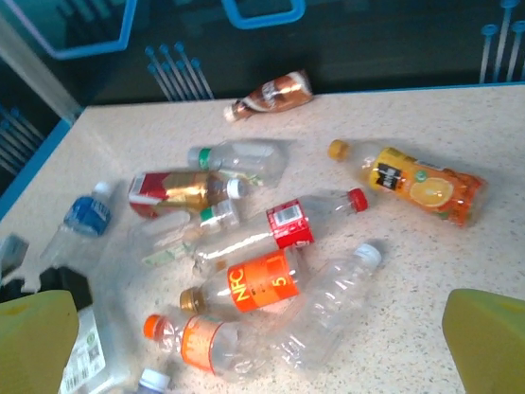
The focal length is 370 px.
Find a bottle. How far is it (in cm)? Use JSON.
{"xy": [454, 195], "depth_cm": 41.4}
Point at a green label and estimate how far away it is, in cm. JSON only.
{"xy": [204, 154], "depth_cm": 61.1}
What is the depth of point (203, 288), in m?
0.47
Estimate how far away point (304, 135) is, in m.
0.63
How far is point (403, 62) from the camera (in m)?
0.60
